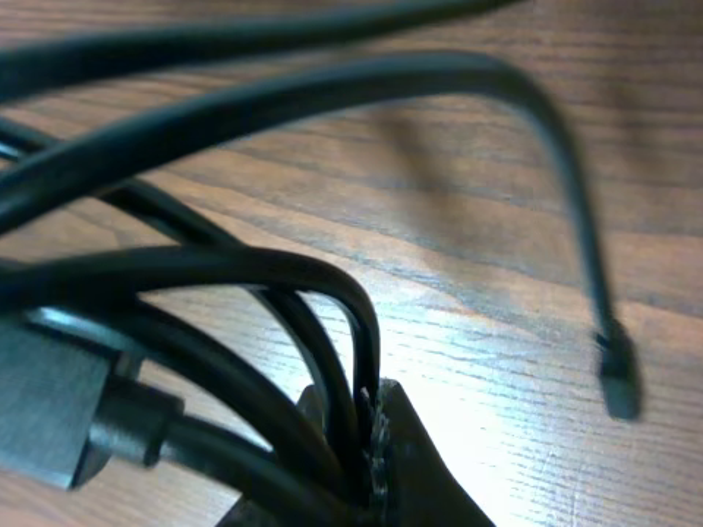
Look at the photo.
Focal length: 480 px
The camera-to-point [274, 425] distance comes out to 73 millimetres.
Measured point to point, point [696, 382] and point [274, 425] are 168 millimetres apart.
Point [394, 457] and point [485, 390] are 140 millimetres apart.
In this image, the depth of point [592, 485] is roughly 188 millimetres.
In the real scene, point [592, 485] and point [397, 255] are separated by 119 millimetres, point to point.
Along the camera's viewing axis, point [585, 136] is 172 millimetres out.
